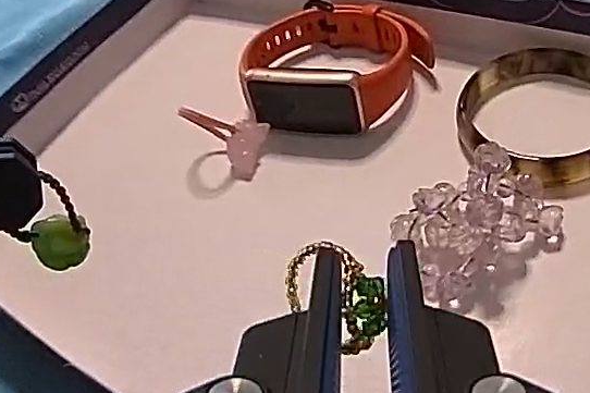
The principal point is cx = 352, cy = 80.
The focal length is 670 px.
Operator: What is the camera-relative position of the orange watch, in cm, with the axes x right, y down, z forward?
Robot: [-2.4, -0.2, 23.4]
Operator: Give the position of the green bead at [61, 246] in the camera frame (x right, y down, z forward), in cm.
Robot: [-7.4, 3.5, 15.2]
